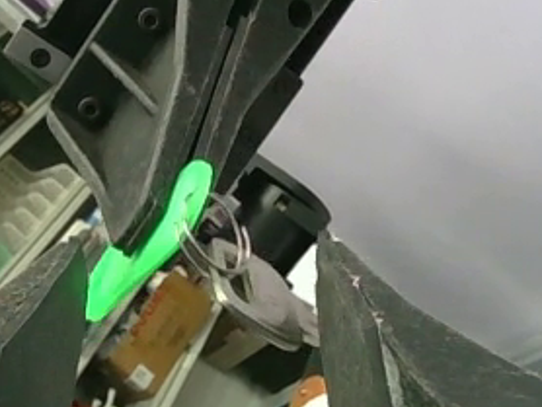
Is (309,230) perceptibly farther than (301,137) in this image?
No

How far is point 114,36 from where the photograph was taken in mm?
208

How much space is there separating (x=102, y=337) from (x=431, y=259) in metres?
1.708

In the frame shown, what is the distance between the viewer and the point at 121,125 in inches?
7.98

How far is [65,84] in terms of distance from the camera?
21.1 cm

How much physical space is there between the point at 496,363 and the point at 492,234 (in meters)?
0.745

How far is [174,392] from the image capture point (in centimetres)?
241.9

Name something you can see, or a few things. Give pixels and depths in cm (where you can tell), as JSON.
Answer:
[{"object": "tag", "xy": [141, 250], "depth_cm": 15.2}, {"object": "key", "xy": [271, 304]}, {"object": "thin ring", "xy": [227, 236]}]

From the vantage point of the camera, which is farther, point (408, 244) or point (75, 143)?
point (408, 244)

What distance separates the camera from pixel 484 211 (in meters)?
0.792

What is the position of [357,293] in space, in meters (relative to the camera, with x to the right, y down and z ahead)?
(0.012, 0.013, 0.112)

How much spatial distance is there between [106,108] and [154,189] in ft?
0.228

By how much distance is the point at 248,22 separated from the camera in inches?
7.40

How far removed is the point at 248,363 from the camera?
10.067 ft

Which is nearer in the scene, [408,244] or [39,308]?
[39,308]

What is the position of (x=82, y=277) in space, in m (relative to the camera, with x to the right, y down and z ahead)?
(-0.035, 0.014, 0.142)

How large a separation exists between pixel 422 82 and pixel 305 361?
238.1 centimetres

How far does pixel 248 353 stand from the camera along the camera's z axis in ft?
9.983
